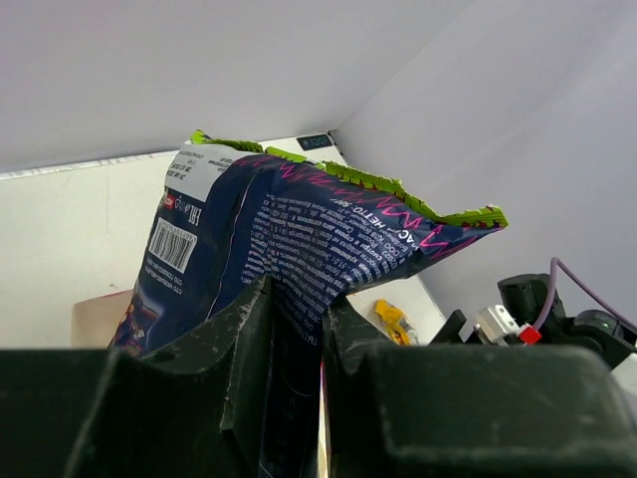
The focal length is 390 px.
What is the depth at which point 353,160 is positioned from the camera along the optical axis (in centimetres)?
96.2

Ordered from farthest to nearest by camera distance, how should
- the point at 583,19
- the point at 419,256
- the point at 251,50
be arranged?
the point at 583,19, the point at 251,50, the point at 419,256

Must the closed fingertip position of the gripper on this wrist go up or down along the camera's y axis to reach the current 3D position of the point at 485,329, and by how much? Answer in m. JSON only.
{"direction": "down", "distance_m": 0.095}

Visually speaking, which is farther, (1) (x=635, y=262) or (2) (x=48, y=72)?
(1) (x=635, y=262)

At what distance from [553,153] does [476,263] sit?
10.44 inches

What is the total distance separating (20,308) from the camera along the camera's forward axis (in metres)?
0.416

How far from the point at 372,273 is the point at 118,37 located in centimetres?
40.4

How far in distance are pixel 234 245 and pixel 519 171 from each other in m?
0.750

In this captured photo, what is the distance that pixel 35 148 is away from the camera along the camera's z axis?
1.524 feet

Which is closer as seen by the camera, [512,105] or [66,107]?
[66,107]

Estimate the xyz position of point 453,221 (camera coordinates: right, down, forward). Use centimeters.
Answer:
(4.5, -0.7, 12.3)

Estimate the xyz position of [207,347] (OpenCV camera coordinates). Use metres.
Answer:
(-0.022, 0.022, 0.082)

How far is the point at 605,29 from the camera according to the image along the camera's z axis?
24.07 inches

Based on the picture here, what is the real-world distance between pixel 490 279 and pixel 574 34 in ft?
1.545

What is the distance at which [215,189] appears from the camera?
0.527ft

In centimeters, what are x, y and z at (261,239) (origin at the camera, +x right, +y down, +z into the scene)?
(-1.7, -0.1, 13.7)

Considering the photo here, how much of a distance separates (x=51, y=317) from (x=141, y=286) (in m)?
0.331

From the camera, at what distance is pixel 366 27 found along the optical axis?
60.8 centimetres

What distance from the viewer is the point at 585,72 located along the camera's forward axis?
640mm

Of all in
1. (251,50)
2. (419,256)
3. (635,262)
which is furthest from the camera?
(635,262)

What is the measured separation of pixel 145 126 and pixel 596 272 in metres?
0.808

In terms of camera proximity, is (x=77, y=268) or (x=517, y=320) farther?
(x=517, y=320)

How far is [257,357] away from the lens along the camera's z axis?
7.5cm

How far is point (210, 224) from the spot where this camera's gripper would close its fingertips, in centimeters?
4.3

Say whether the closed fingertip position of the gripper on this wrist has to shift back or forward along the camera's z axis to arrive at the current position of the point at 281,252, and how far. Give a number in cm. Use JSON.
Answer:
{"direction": "back", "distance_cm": 2.0}

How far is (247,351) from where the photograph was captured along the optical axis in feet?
0.258

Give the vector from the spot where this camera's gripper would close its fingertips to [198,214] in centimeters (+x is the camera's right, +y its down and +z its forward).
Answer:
(-4.2, -2.9, 1.4)
